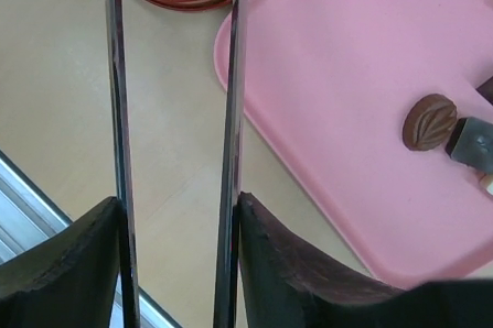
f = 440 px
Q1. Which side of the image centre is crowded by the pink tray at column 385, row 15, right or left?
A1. right

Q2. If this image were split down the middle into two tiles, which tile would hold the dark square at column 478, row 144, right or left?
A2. right

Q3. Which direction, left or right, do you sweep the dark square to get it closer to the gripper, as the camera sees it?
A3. left

